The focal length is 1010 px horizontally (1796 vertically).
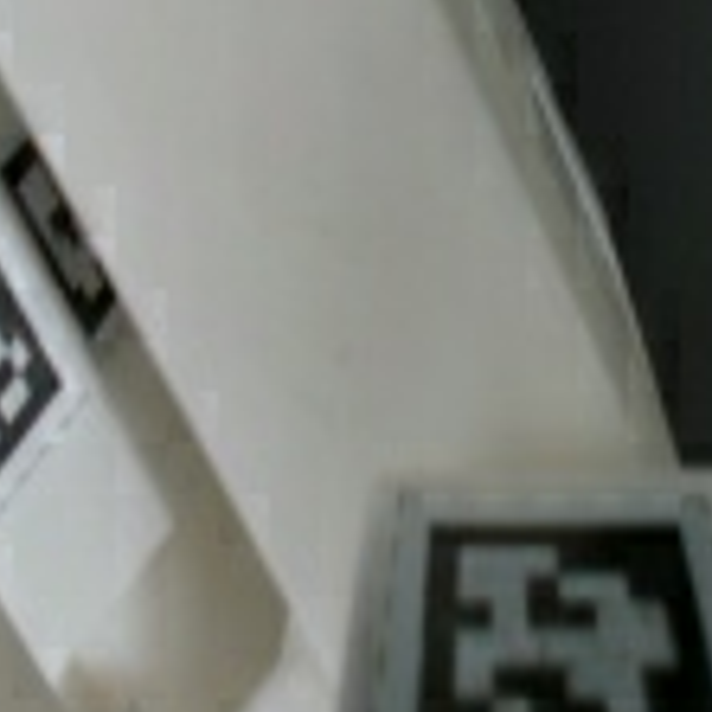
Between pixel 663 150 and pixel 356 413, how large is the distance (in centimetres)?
10.5

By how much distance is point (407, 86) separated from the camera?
0.089 meters

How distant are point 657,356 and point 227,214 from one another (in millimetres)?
117

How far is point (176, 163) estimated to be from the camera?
0.301 feet

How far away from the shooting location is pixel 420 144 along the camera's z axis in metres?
0.090

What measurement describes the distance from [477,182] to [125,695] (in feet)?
0.357

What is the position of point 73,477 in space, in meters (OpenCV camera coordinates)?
(-0.045, 0.011, 0.173)

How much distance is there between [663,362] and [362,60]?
0.115 meters

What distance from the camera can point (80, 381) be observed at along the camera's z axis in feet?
0.561

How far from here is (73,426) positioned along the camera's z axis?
172 millimetres

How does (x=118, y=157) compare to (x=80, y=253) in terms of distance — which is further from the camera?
(x=80, y=253)

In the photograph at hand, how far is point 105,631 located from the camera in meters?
0.176

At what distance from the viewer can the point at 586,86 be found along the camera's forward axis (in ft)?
0.587

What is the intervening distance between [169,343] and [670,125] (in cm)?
11.4

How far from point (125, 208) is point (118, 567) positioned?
8.8cm

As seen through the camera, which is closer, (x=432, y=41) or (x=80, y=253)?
(x=432, y=41)

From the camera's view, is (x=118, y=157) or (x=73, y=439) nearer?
(x=118, y=157)

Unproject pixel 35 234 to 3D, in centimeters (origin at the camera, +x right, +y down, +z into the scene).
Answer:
(-5.1, -1.1, 17.1)

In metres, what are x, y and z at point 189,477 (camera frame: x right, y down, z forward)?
(-0.027, 0.011, 0.174)

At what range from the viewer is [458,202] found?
0.090 meters

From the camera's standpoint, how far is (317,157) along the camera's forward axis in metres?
0.091
